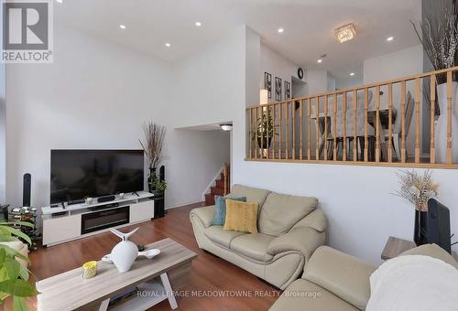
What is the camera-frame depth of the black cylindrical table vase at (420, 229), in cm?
175.7
